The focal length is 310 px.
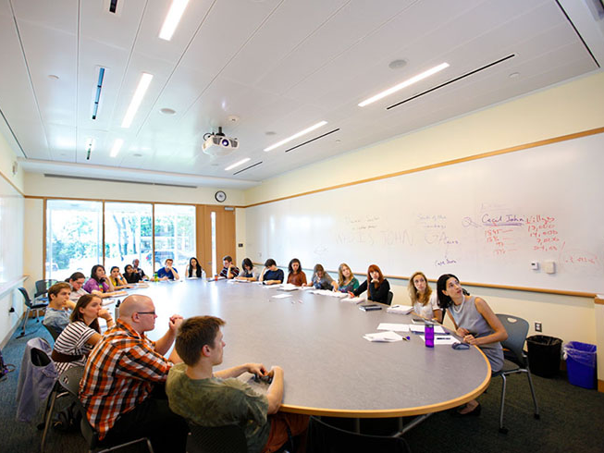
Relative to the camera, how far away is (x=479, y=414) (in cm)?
265

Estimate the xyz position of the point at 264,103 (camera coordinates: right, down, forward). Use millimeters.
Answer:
(-473, -1529, 3785)

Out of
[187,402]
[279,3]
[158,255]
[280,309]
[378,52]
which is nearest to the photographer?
[187,402]

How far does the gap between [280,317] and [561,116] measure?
384cm

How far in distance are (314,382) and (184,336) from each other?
75 centimetres

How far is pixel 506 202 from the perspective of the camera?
3.87 m

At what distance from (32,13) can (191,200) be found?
6679mm

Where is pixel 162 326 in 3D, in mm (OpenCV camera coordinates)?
(-1335, 958, 2901)

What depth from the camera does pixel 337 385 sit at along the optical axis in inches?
64.8

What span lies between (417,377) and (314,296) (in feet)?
8.31

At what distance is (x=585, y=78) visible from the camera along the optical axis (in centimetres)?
331

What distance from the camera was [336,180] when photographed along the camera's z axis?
20.9 ft

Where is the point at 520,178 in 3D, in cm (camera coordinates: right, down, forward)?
(266, -58, 376)

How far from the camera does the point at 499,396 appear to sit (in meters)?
2.97

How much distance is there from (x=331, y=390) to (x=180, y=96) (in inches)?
135

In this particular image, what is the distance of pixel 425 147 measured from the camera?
4771mm

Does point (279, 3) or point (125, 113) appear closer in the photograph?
point (279, 3)

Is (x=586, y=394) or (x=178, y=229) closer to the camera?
(x=586, y=394)

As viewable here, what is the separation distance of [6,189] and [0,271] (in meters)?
1.29

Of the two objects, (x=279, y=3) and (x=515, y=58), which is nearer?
(x=279, y=3)

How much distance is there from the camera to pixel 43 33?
2403 millimetres

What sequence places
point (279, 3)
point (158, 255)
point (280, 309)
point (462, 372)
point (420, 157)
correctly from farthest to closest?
point (158, 255) → point (420, 157) → point (280, 309) → point (279, 3) → point (462, 372)

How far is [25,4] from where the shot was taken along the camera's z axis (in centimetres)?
210
